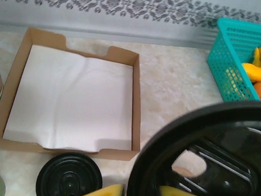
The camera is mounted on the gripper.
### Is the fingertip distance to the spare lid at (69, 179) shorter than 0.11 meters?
No.

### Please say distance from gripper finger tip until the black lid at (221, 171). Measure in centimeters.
3.7 centimeters, roughly.

